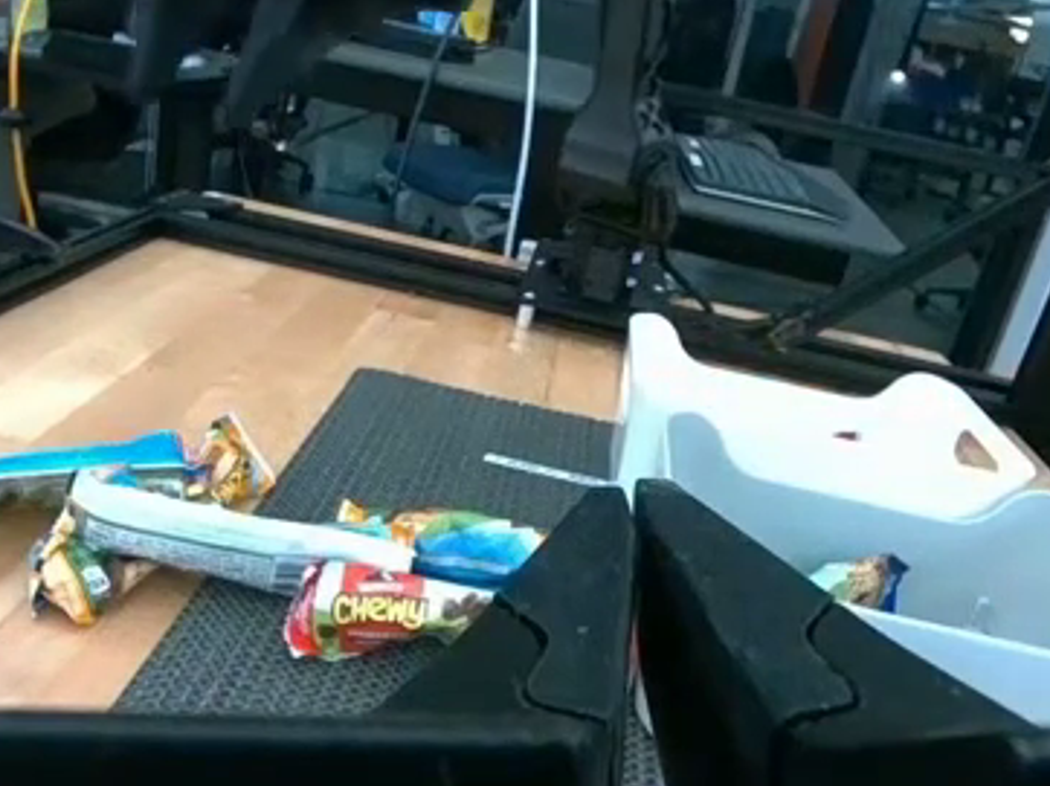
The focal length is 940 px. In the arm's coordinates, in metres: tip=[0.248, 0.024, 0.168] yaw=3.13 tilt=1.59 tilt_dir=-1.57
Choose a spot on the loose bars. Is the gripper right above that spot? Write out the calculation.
Loose bars: pixel (207, 532)
Where the gripper would land: below the picture
Offset right in the picture ≈ -0.104 m
Offset up in the picture ≈ 0.233 m
Picture right, in the arm's axes = (cos(yaw), sin(yaw)) = (cos(3.13), sin(3.13)) = (-1.000, 0.012)
Picture up, in the arm's axes = (-sin(yaw), cos(yaw)) = (-0.012, -1.000)
Move = offset right × picture right + offset up × picture up = -0.104 × (-1.000, 0.012) + 0.233 × (-0.012, -1.000) = (0.101, -0.234) m
New position = tip + move = (0.248, 0.024) + (0.101, -0.234) = (0.349, -0.210) m
Distance to move = √(0.101² + (-0.234)²) = 0.255 m
Lined up (within 0.02 m)? 0.255 ≥ 0.02, so no
